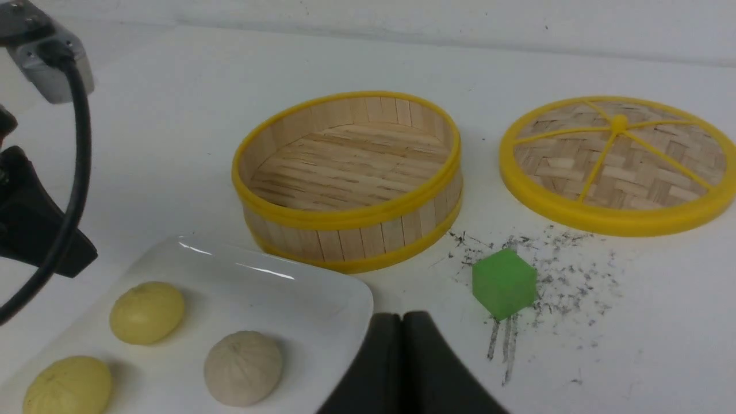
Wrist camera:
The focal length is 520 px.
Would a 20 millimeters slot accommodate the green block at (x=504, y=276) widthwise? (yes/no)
No

